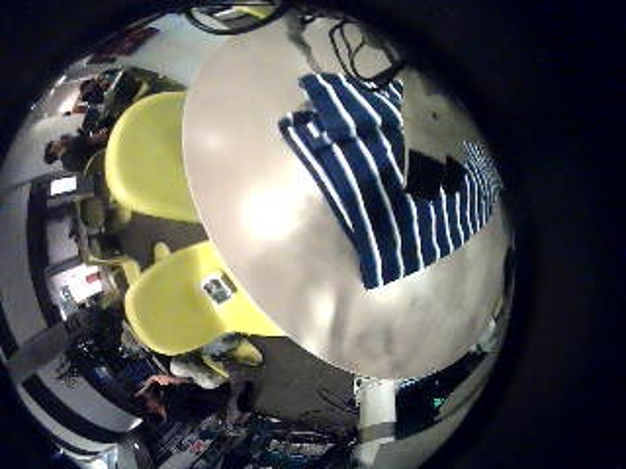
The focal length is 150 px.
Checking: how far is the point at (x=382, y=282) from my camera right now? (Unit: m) That's 0.121 m.
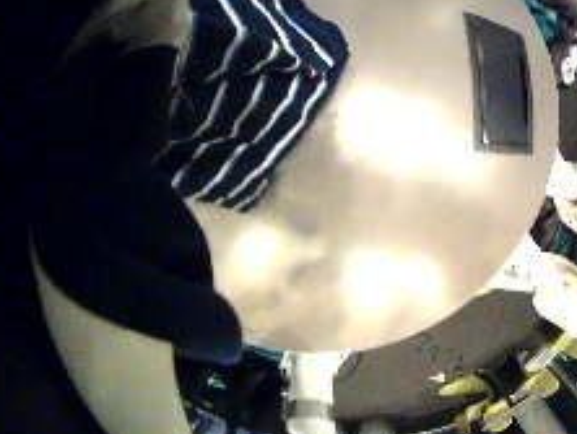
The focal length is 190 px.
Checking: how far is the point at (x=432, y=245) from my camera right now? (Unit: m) That's 0.228 m.
